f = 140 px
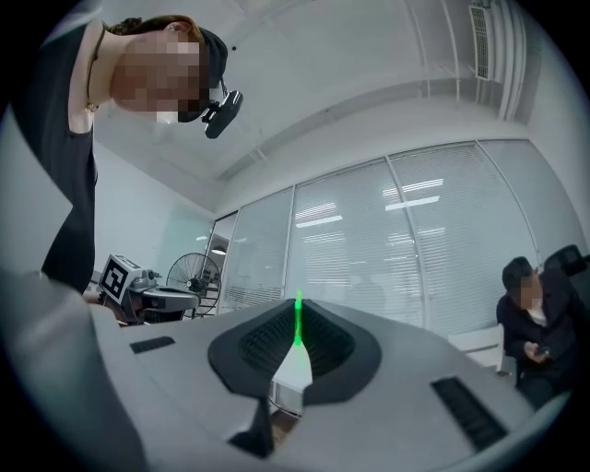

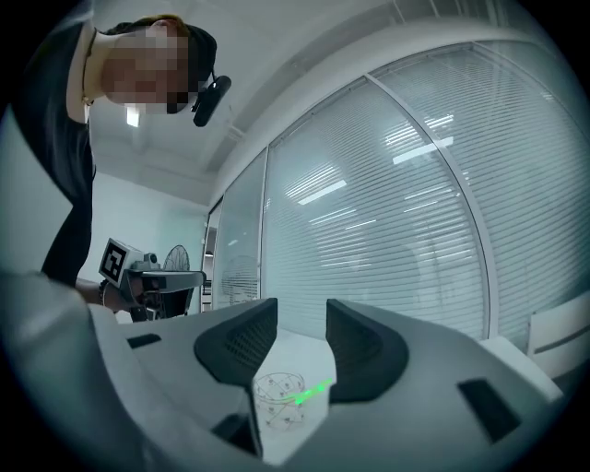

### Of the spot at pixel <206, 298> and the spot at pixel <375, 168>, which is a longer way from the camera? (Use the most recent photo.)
The spot at pixel <206, 298>

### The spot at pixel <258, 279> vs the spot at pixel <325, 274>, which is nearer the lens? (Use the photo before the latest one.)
The spot at pixel <325, 274>

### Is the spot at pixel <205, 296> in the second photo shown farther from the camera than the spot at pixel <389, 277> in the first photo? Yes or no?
Yes

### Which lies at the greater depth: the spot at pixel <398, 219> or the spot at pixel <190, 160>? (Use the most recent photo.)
The spot at pixel <190, 160>

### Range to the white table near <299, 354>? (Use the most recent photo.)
~19.9 inches

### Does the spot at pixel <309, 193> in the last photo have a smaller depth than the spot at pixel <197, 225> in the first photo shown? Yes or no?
Yes

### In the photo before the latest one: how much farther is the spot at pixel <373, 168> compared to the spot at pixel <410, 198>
~11.3 inches

